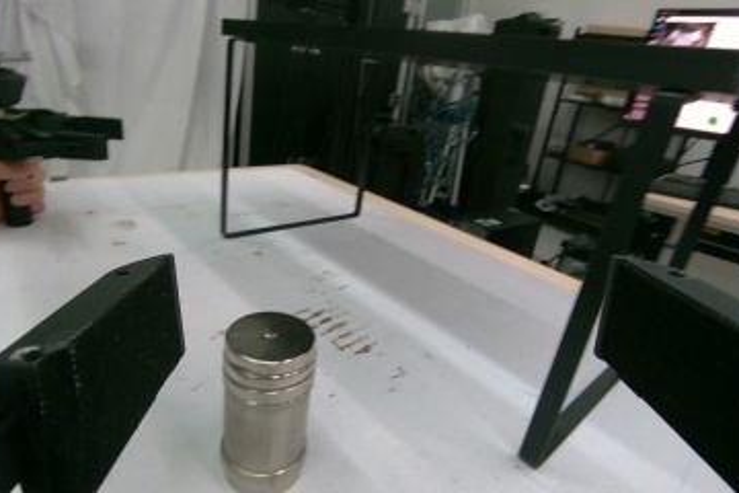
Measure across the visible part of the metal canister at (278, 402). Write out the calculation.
Physical span ~ 3.6 cm
Opposite edges: (227, 401), (309, 403)
Span in the image = sqrt((309 - 227)**2 + (403 - 401)**2) = 82 px
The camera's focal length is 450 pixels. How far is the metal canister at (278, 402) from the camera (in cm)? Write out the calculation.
Distance = focal length * physical span / span in the image = 450 * 3.6 / 82 = 19.8 cm
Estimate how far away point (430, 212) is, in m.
2.776
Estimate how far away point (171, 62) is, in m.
1.743
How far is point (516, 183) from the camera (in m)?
2.599
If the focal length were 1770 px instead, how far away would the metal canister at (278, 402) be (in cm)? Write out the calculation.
Distance = focal length * physical span / span in the image = 1770 * 3.6 / 82 = 77.7 cm
